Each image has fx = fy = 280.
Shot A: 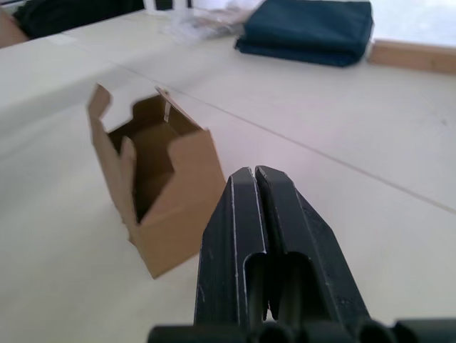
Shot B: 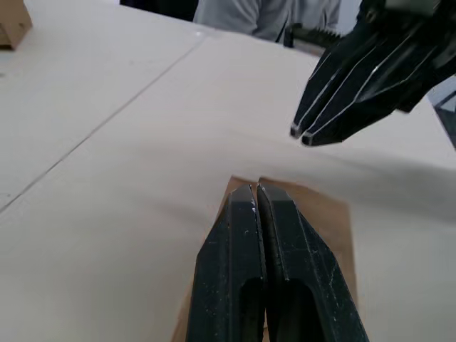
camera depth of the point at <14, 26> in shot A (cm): 81.3
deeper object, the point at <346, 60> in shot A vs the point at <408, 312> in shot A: point at <346, 60> in shot A
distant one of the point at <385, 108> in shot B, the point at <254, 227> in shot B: point at <385, 108> in shot B
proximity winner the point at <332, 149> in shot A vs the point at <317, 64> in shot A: point at <332, 149> in shot A
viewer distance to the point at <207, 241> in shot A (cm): 6.7
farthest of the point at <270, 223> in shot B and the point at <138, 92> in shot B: point at <138, 92> in shot B
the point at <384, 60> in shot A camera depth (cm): 46.0
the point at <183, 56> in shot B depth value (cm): 44.3
